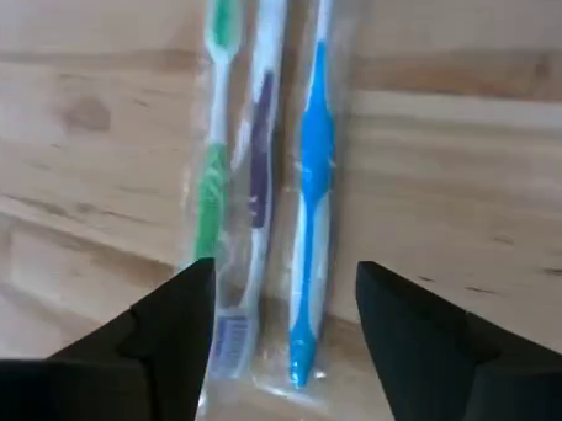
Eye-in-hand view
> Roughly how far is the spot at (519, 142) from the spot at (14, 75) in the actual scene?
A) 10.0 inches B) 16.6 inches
A
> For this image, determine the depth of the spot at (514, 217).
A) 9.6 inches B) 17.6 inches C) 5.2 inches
C
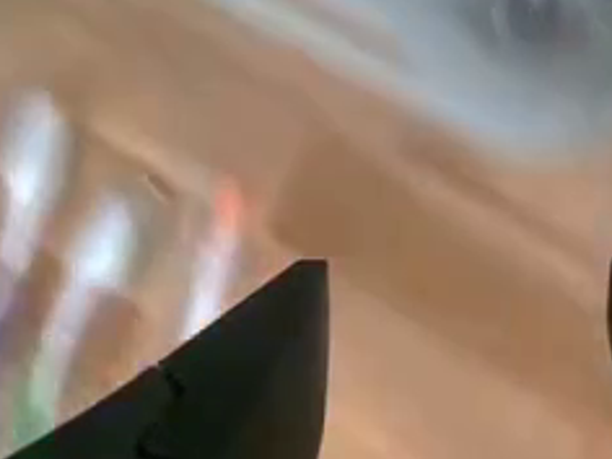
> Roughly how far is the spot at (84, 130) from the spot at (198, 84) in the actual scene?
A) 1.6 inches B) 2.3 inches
A
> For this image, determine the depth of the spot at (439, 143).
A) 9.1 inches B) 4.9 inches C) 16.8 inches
A
